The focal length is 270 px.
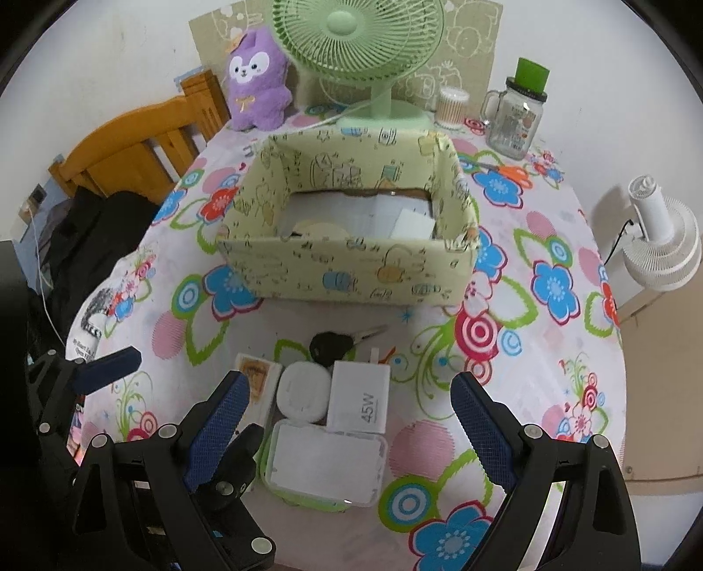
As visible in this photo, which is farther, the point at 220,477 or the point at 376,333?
the point at 376,333

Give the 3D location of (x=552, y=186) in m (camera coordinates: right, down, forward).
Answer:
(0.351, -0.198, 0.339)

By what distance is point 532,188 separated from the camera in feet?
1.10

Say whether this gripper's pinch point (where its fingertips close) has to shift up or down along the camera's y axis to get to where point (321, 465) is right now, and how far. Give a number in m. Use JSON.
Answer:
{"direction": "down", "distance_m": 0.084}

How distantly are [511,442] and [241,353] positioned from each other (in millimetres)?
224

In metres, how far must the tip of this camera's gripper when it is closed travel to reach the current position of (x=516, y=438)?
0.08

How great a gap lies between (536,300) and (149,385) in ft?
1.48

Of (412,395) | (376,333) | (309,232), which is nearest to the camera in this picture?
(412,395)

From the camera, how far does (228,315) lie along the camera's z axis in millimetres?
268

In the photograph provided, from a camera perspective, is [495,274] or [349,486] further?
[495,274]

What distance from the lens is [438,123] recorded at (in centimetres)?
41.4

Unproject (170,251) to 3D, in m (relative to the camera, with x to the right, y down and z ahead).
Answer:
(-0.251, -0.069, 0.316)

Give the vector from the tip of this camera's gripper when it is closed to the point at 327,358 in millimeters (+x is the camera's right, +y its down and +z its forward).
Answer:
(-21, 16, 112)

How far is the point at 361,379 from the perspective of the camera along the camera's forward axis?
0.21 metres

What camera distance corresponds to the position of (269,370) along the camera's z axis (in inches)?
8.71

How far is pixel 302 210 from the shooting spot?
0.31 metres

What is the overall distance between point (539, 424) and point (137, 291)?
0.51 meters

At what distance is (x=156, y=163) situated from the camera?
59.6 centimetres

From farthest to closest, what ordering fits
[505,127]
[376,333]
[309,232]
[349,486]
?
[505,127] > [309,232] > [376,333] > [349,486]

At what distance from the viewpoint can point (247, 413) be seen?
20.5 centimetres

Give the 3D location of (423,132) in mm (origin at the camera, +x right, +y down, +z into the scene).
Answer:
(77, -174, 234)

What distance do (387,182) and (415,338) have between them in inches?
7.11

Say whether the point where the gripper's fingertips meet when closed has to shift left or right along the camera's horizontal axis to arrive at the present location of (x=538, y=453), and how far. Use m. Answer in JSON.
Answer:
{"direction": "right", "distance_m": 0.053}

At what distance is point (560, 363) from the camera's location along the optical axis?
221 mm

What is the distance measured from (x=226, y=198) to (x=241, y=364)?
0.26m

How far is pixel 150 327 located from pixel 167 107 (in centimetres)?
54.7

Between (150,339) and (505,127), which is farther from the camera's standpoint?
(505,127)
